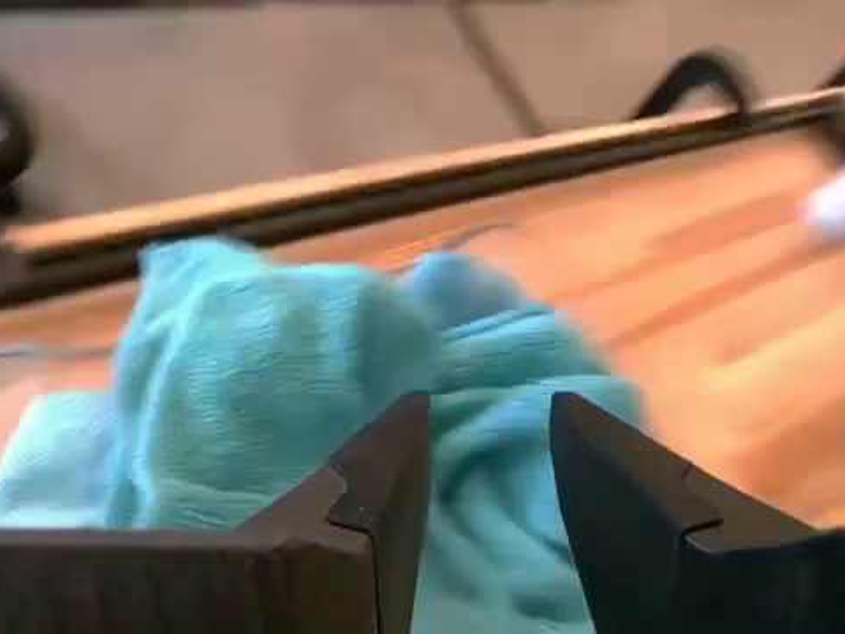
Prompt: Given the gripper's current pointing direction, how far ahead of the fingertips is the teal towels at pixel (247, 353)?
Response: The axial distance from the jaws to the teal towels at pixel (247, 353) is 3.2 inches.

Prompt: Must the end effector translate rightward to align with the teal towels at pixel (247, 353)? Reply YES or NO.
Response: NO

